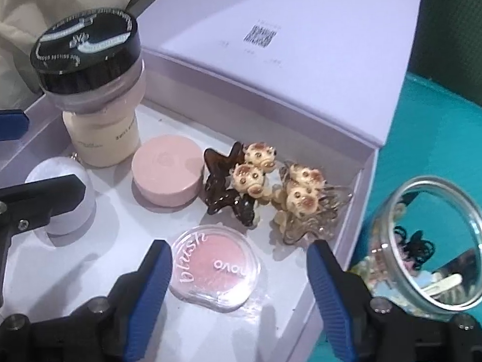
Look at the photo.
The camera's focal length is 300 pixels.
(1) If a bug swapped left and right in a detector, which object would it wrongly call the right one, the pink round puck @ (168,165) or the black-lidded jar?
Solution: the black-lidded jar
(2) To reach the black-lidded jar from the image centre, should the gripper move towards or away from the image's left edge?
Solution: towards
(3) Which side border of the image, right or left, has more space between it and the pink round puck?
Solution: right
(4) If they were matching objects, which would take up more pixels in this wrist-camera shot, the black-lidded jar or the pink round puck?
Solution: the black-lidded jar
